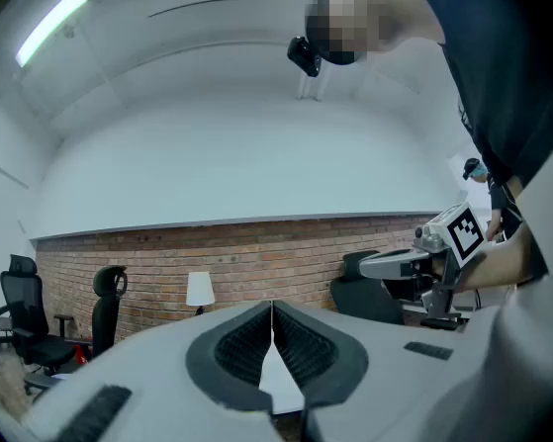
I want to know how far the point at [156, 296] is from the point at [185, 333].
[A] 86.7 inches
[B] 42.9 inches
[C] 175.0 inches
[B] 42.9 inches
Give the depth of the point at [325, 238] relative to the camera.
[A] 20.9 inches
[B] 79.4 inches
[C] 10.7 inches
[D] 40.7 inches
[D] 40.7 inches
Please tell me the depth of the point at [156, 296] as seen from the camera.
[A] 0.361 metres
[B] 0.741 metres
[B] 0.741 metres
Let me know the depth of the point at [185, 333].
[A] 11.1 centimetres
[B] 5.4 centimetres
[B] 5.4 centimetres
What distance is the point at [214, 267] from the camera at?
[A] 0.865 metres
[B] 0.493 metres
[A] 0.865 metres
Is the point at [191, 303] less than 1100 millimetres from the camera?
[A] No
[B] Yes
[B] Yes
